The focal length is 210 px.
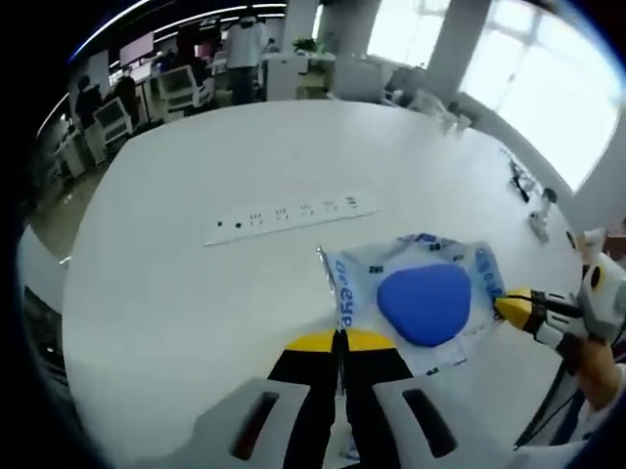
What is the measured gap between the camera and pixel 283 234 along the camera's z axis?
30.9 centimetres

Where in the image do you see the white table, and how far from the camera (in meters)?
(187, 293), 0.228 meters

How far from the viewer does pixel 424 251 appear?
0.634 feet

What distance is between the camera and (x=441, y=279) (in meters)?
0.174

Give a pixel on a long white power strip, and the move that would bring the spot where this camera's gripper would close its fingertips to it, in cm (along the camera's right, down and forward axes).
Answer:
(291, 216), offset (-6.4, -9.0, 20.6)

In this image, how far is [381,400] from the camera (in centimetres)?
5.2

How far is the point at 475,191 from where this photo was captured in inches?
19.73

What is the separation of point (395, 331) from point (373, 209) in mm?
260

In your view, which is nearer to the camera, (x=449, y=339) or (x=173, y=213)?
(x=449, y=339)

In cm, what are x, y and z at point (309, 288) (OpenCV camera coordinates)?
(-3.1, 6.3, 26.8)

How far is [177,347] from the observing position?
18.4 cm

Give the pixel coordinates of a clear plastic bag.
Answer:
(421, 298)

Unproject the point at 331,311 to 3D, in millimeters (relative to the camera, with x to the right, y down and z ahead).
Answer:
(-2, 89, 255)

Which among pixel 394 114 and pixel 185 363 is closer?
pixel 185 363

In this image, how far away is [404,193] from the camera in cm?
41.3

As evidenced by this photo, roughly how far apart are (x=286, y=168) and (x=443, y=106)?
1892 millimetres

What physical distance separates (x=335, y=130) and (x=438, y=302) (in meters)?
0.531

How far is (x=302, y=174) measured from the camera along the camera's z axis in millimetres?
394

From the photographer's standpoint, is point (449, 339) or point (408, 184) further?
point (408, 184)

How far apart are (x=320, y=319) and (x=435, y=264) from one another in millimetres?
152
